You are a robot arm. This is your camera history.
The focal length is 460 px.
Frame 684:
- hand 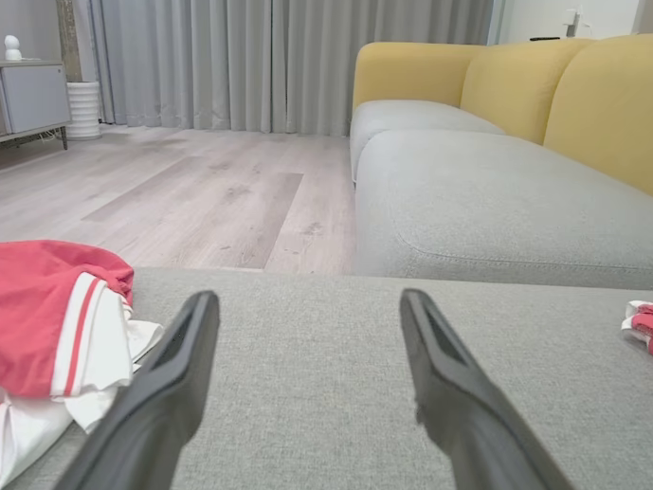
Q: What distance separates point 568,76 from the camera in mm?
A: 1496 millimeters
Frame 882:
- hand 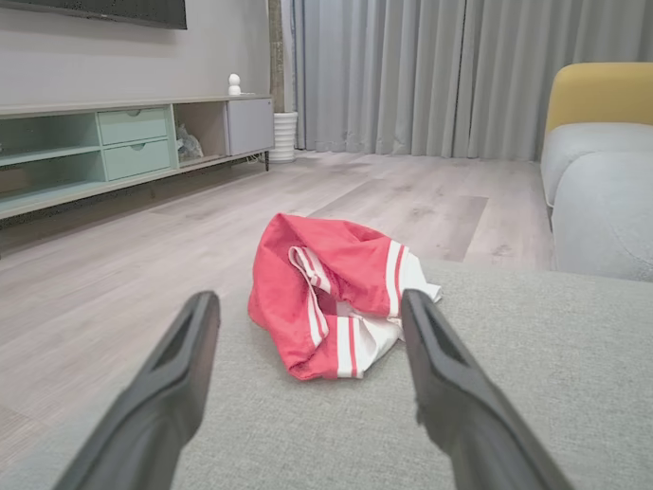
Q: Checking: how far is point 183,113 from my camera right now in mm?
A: 2804 millimeters
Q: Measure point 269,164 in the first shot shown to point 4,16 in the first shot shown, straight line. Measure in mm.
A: 1782 millimeters
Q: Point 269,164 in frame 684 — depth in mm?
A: 2634 millimeters
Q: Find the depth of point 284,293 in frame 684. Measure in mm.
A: 414 millimeters
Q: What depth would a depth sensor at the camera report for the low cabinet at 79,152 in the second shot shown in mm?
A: 1972 millimeters
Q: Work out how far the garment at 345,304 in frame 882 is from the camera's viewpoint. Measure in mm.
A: 375 millimeters
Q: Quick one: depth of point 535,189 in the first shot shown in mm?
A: 829 millimeters
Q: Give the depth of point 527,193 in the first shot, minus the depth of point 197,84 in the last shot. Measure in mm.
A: -2148 millimeters
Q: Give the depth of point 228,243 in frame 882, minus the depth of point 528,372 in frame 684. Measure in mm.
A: 1476 millimeters
